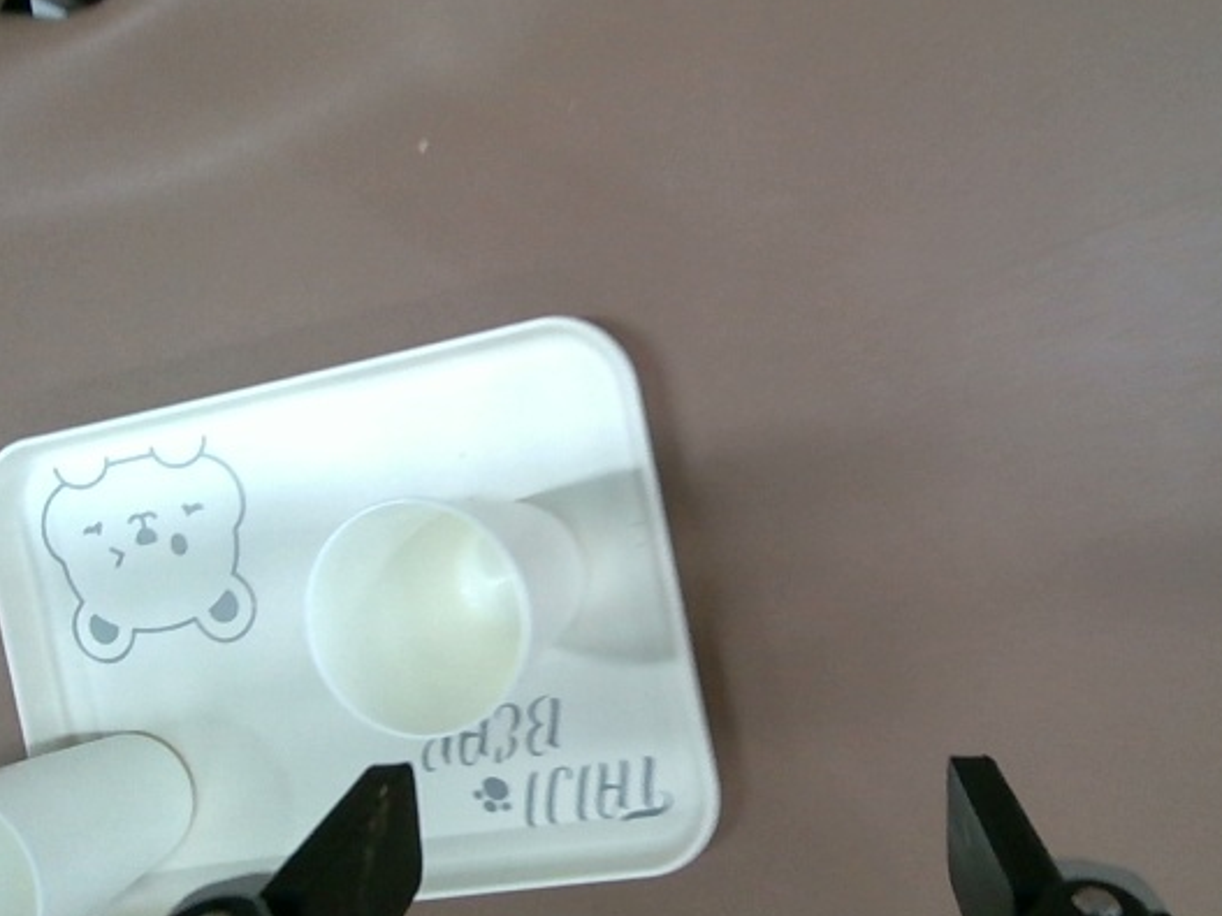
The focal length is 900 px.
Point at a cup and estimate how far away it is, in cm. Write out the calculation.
Location: (91, 815)
Endpoints: (95, 740), (95, 912)
Apparent size = 912 - 740 = 172 px
Real size ≈ 6.8 cm
Distance from the camera = focal length · real size / apparent size = 900 · 6.8 / 172 = 35.6 cm
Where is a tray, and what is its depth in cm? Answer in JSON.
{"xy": [585, 782], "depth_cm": 36.2}
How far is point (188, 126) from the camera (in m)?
0.379
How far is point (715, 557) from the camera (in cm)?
35.0
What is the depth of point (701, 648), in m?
0.353
